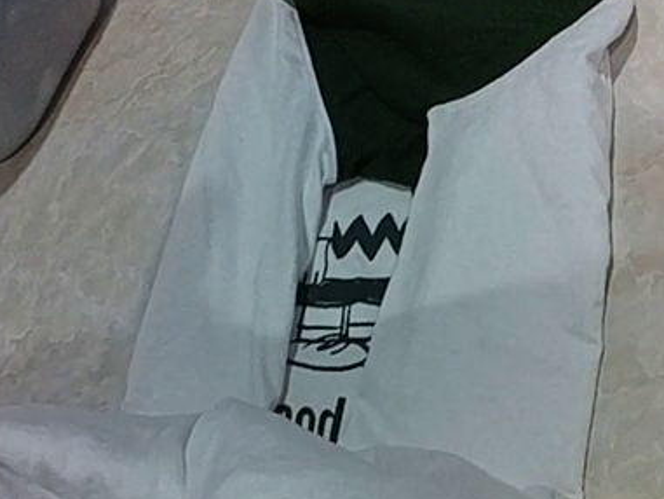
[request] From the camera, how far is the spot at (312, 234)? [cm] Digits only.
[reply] 32.5
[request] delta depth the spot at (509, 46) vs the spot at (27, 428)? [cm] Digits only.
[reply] 13.3
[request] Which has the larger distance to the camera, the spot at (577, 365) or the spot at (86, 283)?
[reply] spot at (86, 283)
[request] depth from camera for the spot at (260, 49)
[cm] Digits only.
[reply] 41.0
